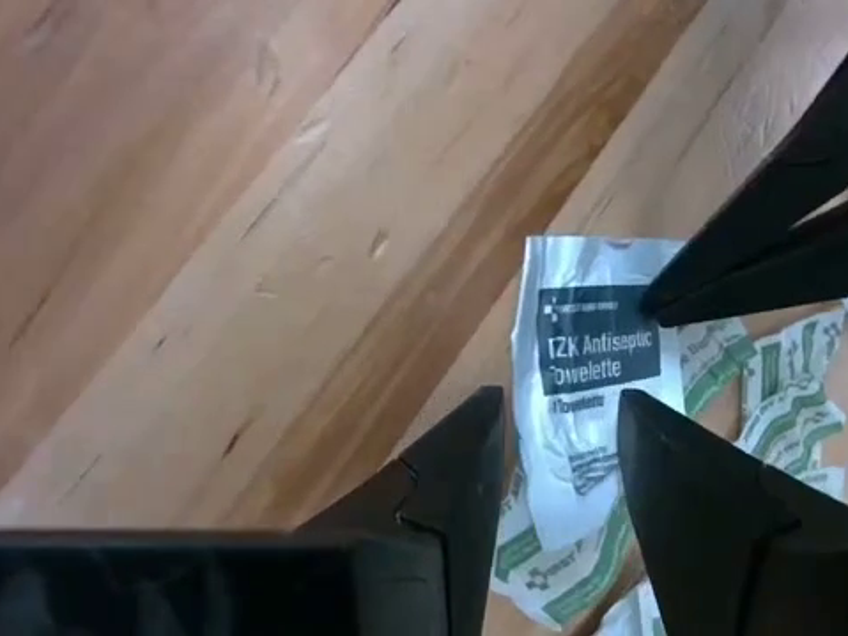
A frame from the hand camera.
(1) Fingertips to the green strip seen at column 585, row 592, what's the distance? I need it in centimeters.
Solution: I estimate 4.3 cm.
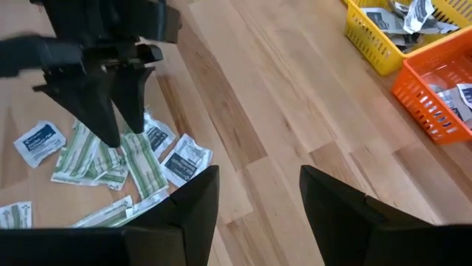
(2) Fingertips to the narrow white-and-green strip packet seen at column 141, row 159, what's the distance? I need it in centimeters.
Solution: I estimate 21.9 cm.
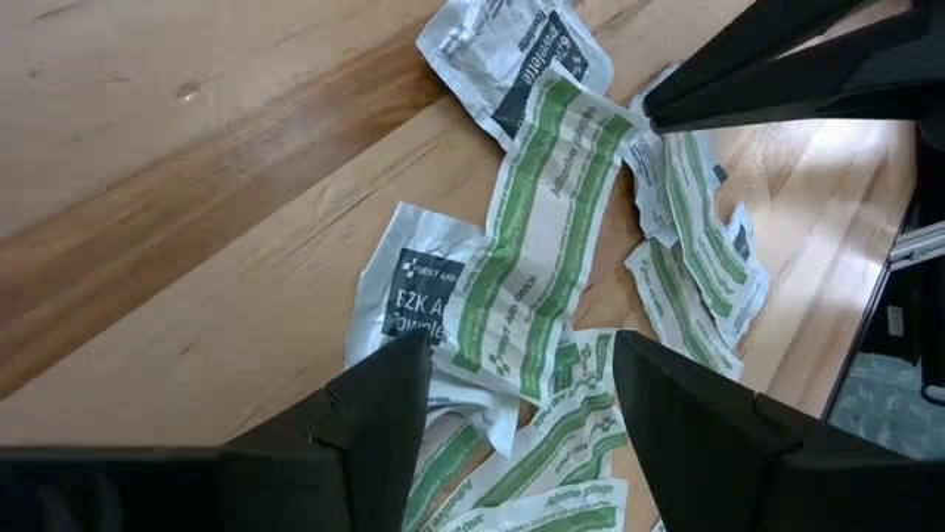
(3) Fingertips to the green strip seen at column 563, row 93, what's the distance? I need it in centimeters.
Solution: I estimate 7.0 cm.
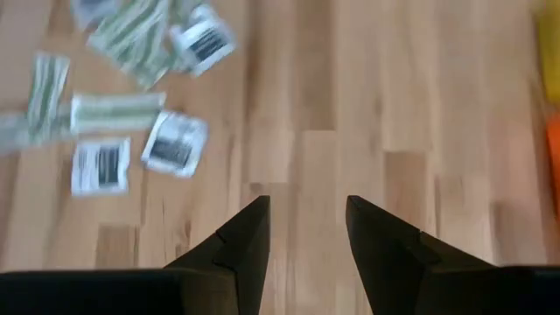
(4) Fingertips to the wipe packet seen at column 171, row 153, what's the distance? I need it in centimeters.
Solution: I estimate 19.7 cm.
